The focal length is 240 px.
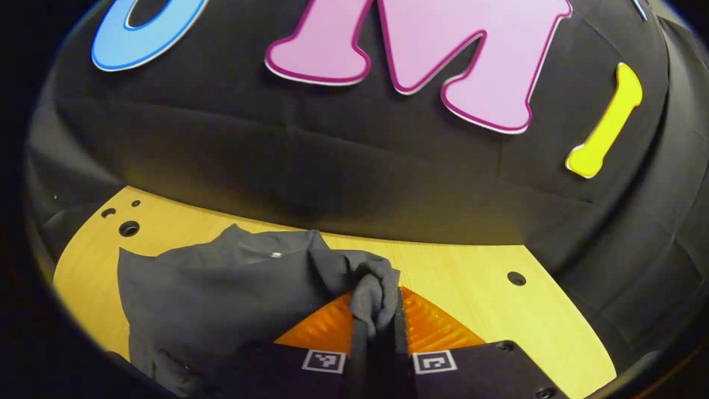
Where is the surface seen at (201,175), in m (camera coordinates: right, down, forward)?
(-0.258, -0.040, 0.343)

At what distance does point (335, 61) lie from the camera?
214mm

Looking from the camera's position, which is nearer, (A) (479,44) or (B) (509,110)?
(A) (479,44)

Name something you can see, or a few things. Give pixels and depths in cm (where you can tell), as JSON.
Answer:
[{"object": "tabletop", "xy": [516, 278], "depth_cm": 42.3}, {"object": "bunched sleeve", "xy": [371, 293]}]

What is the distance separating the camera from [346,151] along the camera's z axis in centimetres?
30.4

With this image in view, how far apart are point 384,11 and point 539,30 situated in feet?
0.641

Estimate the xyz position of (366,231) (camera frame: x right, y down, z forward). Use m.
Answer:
(0.022, 0.070, 0.456)

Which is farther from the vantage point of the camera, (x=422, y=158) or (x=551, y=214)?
(x=551, y=214)

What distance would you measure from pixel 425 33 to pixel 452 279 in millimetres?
456

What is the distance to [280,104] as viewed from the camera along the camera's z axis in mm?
254

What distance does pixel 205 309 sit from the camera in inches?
10.04

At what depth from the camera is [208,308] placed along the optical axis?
25.8 cm

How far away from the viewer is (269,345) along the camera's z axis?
7.3cm

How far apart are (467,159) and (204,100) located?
0.370 m

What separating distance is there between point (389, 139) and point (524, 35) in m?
0.236

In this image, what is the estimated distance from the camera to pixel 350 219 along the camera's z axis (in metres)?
0.421

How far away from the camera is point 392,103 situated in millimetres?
251

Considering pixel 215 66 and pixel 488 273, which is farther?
pixel 488 273
